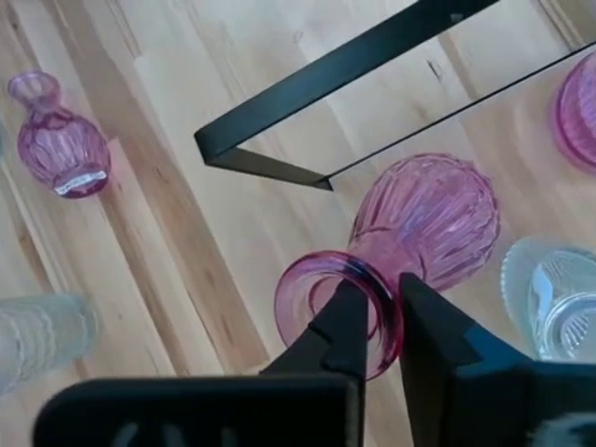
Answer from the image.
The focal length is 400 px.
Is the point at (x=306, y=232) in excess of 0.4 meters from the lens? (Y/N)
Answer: N
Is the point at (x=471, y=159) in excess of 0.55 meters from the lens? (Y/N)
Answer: N
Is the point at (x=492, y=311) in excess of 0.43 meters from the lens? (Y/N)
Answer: N
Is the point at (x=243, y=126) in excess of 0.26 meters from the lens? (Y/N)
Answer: N
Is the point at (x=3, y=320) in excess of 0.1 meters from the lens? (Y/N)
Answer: Y
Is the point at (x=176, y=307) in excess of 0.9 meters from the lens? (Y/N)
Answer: N
